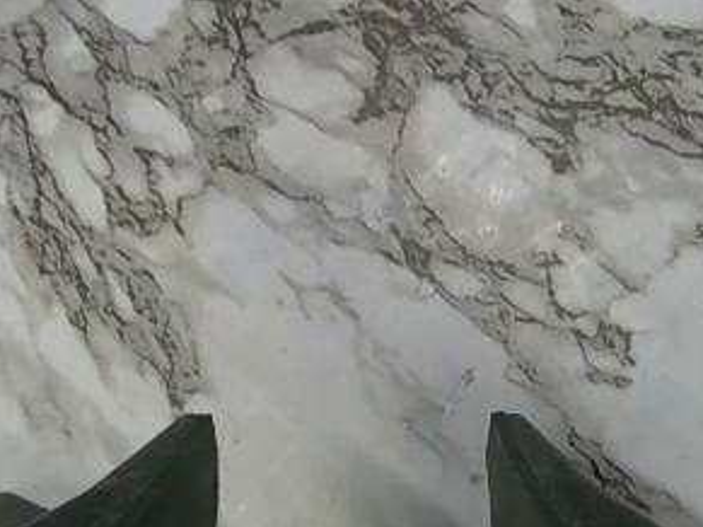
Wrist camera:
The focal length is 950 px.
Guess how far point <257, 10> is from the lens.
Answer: 8.2 inches
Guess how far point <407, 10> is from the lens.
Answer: 7.7 inches
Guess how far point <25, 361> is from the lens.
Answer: 8.6 inches
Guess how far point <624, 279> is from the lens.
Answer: 6.8 inches
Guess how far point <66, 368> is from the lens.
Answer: 8.4 inches
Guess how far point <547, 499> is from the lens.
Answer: 4.0 inches
